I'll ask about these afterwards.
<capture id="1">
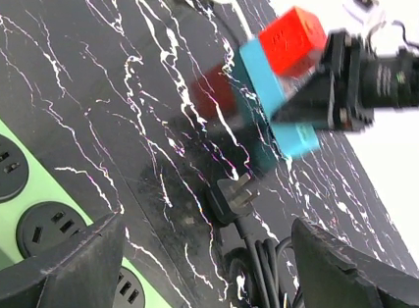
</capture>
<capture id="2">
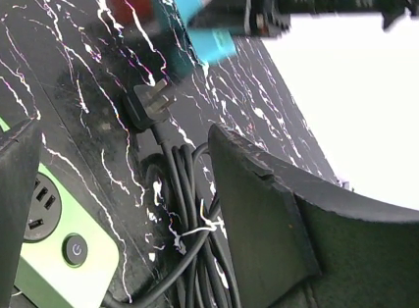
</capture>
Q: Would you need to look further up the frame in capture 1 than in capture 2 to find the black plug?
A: no
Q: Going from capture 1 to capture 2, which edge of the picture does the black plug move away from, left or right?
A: right
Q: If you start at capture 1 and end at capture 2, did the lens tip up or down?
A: down
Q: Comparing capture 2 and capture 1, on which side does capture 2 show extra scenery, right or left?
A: right
